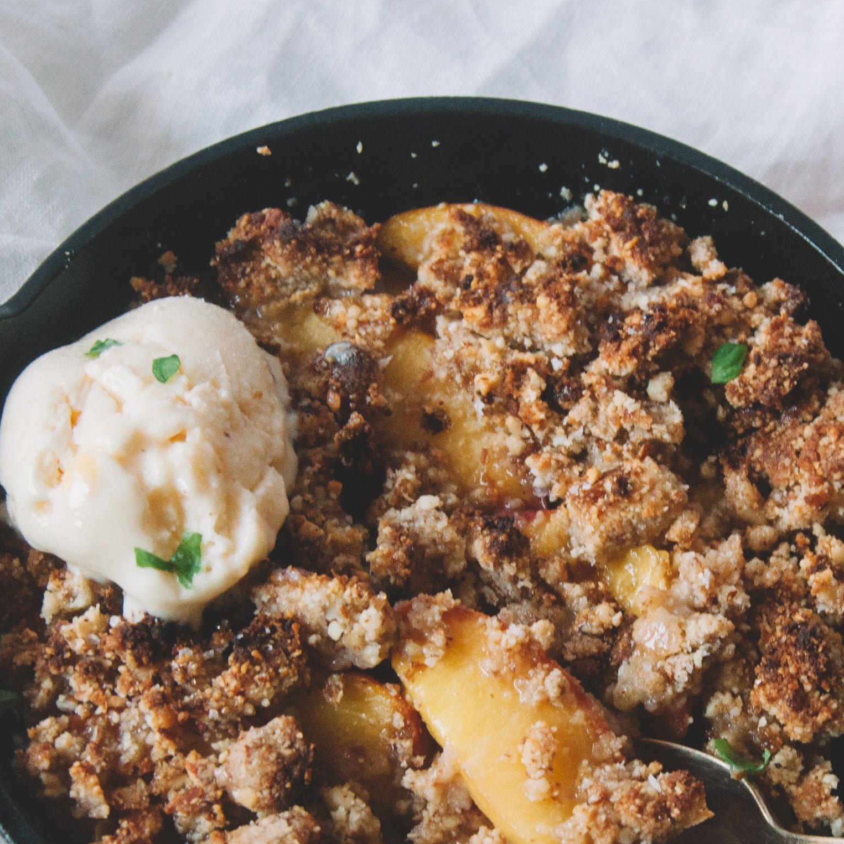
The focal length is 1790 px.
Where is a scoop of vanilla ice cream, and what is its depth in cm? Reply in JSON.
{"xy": [152, 455], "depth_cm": 27.5}
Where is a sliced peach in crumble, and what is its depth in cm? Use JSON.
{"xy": [539, 751], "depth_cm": 26.8}
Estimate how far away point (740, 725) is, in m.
0.287
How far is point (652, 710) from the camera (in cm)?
28.4
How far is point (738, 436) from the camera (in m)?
0.310
